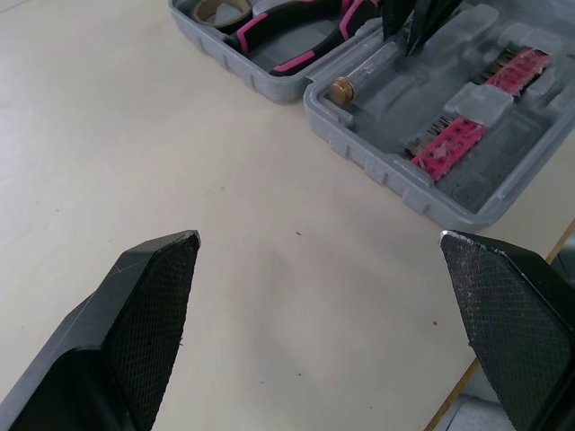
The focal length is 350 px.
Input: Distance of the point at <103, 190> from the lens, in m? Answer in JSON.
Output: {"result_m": 0.185}
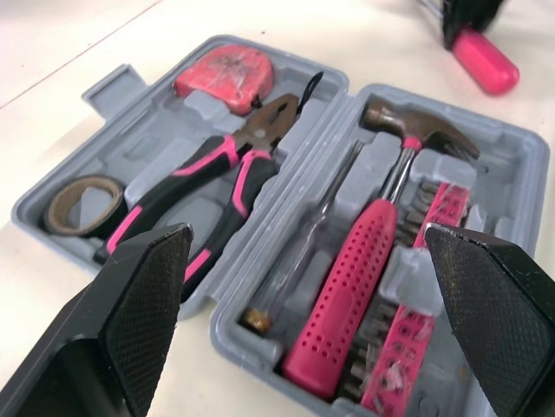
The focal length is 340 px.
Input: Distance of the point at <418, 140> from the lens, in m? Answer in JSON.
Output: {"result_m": 0.209}
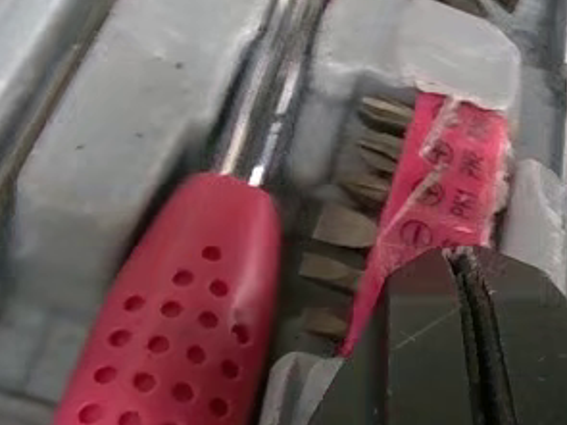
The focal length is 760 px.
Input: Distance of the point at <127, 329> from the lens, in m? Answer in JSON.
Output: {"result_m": 0.097}
